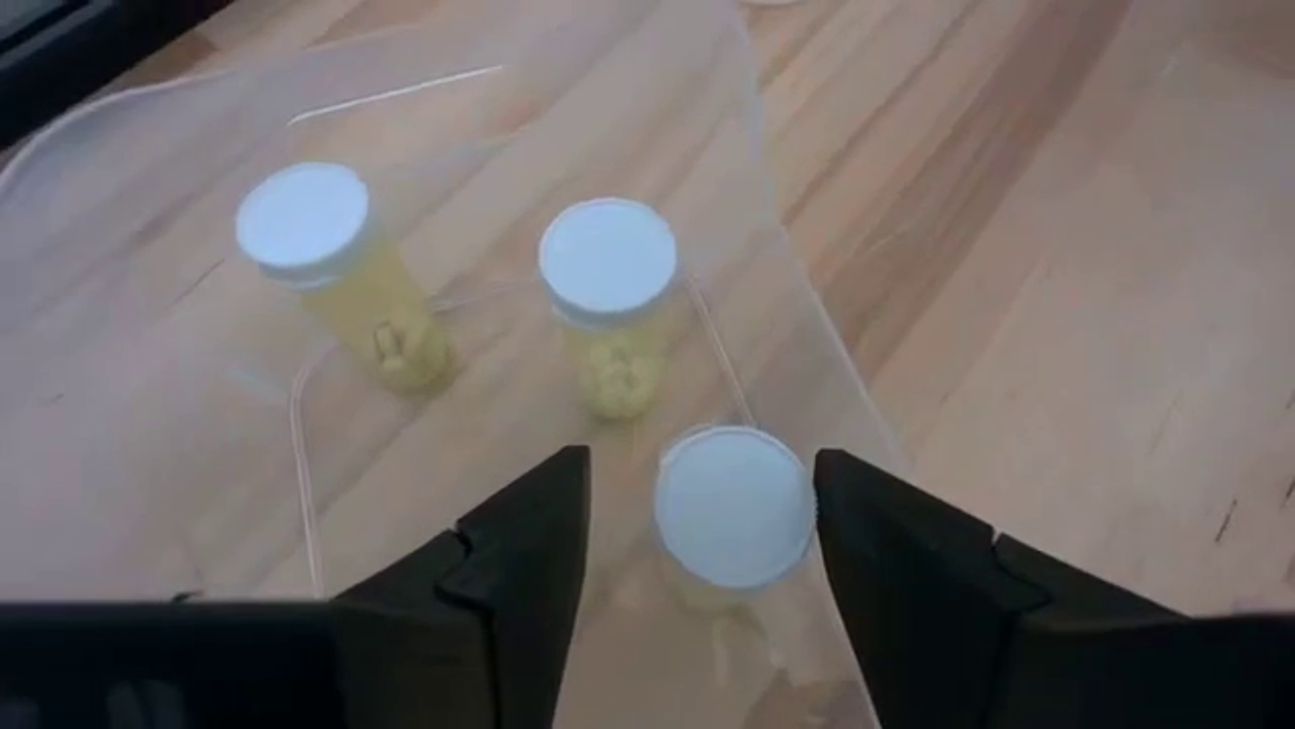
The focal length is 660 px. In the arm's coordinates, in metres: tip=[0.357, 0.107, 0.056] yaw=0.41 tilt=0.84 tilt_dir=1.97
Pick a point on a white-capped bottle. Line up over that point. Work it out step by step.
White-capped bottle: pixel (733, 505)
Going straight down, the gripper lands at: (711, 491)
Offset right in the picture: about 0.003 m
Offset up in the picture: about -0.003 m
Picture right, in the arm's axes = (cos(yaw), sin(yaw)) = (cos(0.41), sin(0.41)) = (0.917, 0.399)
Picture up, in the arm's axes = (-sin(yaw), cos(yaw)) = (-0.399, 0.917)
Move = offset right * picture right + offset up * picture up = 0.003 * (0.917, 0.399) + (-0.003) * (-0.399, 0.917) = (0.004, -0.002) m
Goal = tip + move = (0.357, 0.107) + (0.004, -0.002) = (0.361, 0.105) m
Length of the move = sqrt(0.004^2 + (-0.002)^2) = 0.004 m
Lined up to begin with (within 0.02 m)? 0.004 < 0.02, so yes
